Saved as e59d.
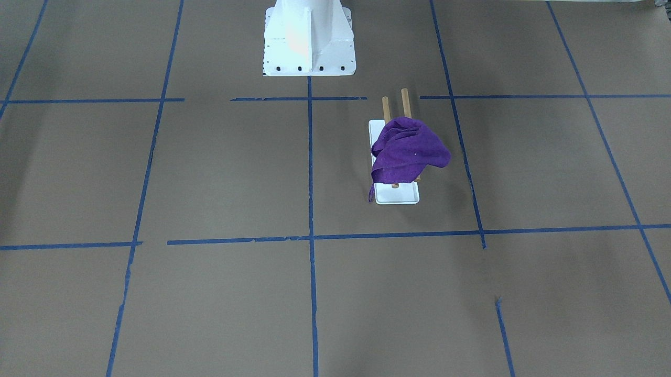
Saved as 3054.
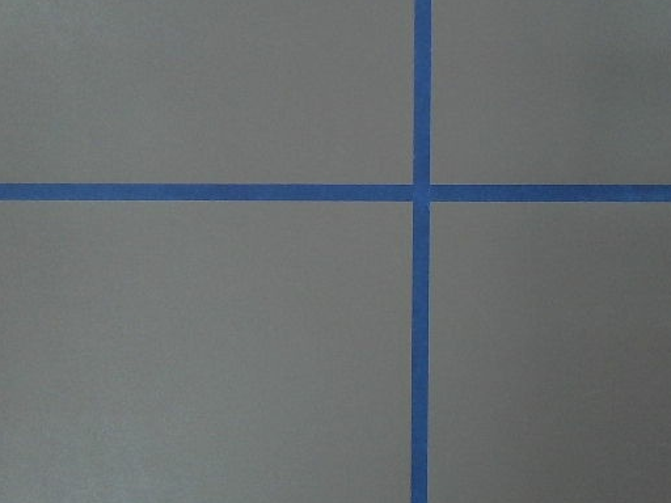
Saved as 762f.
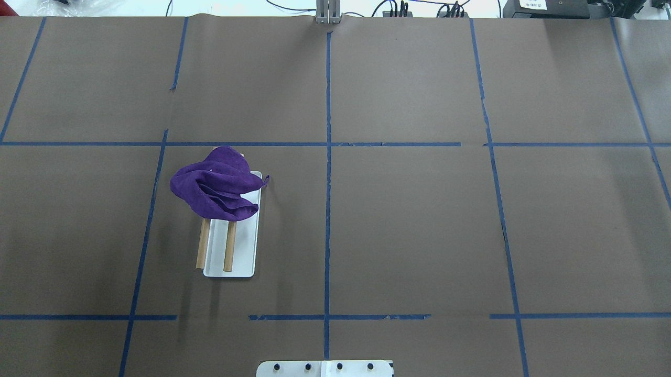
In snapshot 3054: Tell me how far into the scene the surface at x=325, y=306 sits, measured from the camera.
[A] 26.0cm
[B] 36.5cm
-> B
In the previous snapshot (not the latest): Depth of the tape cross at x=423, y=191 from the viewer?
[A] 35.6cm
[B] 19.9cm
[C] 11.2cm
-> A
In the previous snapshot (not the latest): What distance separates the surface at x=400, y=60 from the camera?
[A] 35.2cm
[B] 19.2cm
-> A
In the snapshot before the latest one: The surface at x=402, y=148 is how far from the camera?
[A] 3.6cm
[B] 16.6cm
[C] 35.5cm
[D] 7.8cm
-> C
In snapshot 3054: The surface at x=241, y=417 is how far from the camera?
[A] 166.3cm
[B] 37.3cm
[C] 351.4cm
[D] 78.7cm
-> B
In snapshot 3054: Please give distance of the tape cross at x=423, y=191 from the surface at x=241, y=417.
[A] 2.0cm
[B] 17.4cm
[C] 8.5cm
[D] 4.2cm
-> B
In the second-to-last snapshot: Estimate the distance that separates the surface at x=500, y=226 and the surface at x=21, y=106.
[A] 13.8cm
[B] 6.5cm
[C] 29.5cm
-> C
